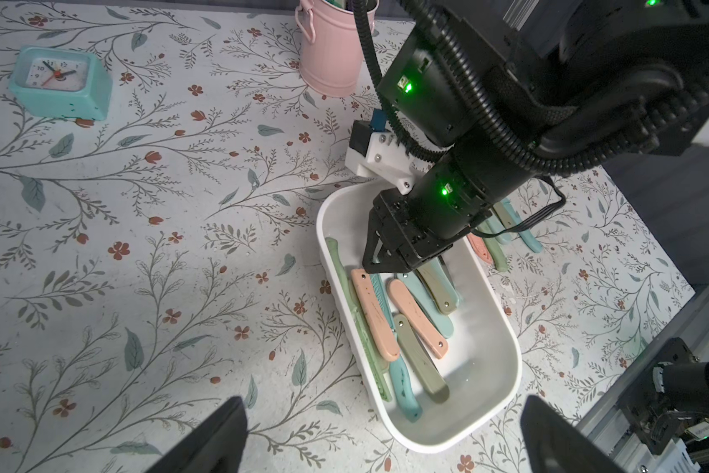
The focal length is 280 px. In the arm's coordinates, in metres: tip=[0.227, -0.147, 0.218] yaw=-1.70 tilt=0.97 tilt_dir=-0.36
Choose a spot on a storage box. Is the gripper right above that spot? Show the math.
Storage box: pixel (473, 370)
Spot straight below the gripper: (313, 405)
Offset right in the picture ≈ 0.175 m
Offset up in the picture ≈ 0.033 m
Picture right, in the arm's axes = (cos(yaw), sin(yaw)) = (cos(-1.70), sin(-1.70)) = (-0.129, -0.992)
Picture up, in the arm's axes = (-sin(yaw), cos(yaw)) = (0.992, -0.129)
Move = offset right × picture right + offset up × picture up = 0.175 × (-0.129, -0.992) + 0.033 × (0.992, -0.129) = (0.010, -0.178) m
Target = tip + move = (0.227, -0.147) + (0.010, -0.178) = (0.237, -0.325) m
Distance to move = √(0.010² + (-0.178)²) = 0.178 m
Lined up (within 0.02 m)? 0.178 ≥ 0.02, so no
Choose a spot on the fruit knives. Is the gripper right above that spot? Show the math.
Fruit knives: pixel (373, 312)
Spot straight below the gripper: (313, 405)
Offset right in the picture ≈ 0.052 m
Offset up in the picture ≈ 0.082 m
Picture right, in the arm's axes = (cos(yaw), sin(yaw)) = (cos(-1.70), sin(-1.70)) = (-0.129, -0.992)
Picture up, in the arm's axes = (-sin(yaw), cos(yaw)) = (0.992, -0.129)
Move = offset right × picture right + offset up × picture up = 0.052 × (-0.129, -0.992) + 0.082 × (0.992, -0.129) = (0.075, -0.062) m
Target = tip + move = (0.227, -0.147) + (0.075, -0.062) = (0.302, -0.209) m
Distance to move = √(0.075² + (-0.062)²) = 0.097 m
Lined up (within 0.02 m)? 0.097 ≥ 0.02, so no
